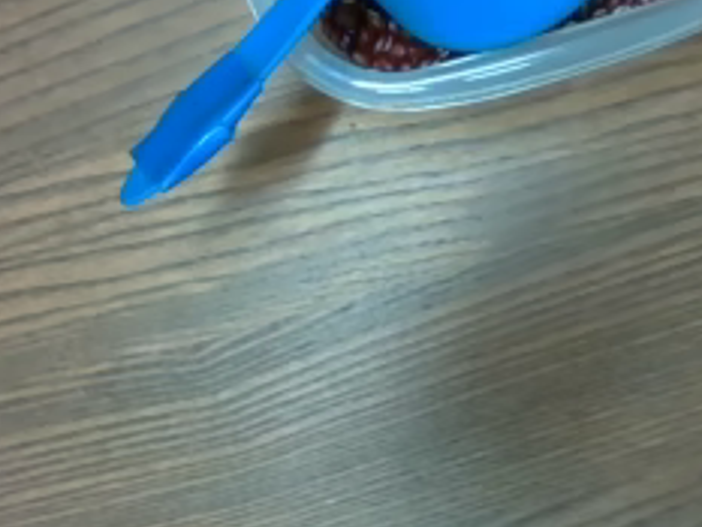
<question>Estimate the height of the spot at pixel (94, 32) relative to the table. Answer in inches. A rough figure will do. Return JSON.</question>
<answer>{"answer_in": 0}</answer>
